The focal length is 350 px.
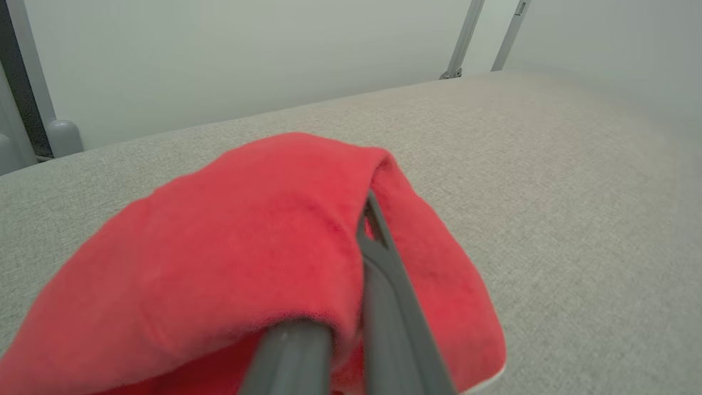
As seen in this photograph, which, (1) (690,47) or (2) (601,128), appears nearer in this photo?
(2) (601,128)

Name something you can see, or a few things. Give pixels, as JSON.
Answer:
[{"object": "red garment", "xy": [211, 251]}]

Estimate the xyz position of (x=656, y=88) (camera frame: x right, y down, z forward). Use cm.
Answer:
(68.9, -24.4, 74.2)

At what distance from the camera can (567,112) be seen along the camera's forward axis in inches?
19.73

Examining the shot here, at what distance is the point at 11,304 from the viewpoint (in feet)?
0.571

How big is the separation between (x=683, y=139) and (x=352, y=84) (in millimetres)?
654

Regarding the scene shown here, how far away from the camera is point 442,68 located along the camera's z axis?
1070 millimetres

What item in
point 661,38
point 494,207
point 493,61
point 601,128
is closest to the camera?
point 494,207

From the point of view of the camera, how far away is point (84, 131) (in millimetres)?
527

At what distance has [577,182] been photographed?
341mm

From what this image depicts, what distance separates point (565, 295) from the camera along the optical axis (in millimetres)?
226

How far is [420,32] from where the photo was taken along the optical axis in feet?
2.958

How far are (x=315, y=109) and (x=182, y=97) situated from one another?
0.326 meters

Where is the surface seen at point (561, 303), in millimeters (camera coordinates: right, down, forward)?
(134, 68, 221)

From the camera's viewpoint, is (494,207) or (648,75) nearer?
(494,207)

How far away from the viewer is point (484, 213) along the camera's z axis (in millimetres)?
274

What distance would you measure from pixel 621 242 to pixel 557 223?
0.185ft

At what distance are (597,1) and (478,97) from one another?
1.889 feet
